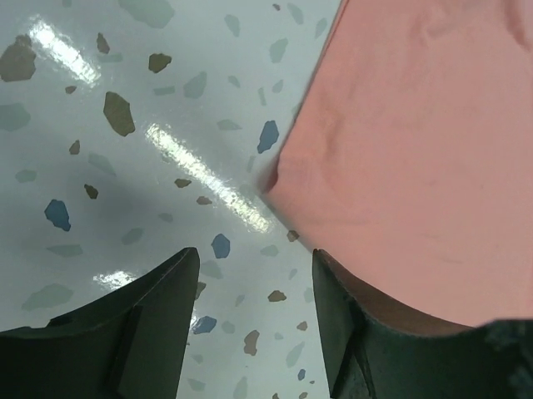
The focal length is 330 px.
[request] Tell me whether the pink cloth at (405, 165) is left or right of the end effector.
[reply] right
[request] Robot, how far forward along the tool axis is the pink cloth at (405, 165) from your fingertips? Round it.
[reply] approximately 5 inches
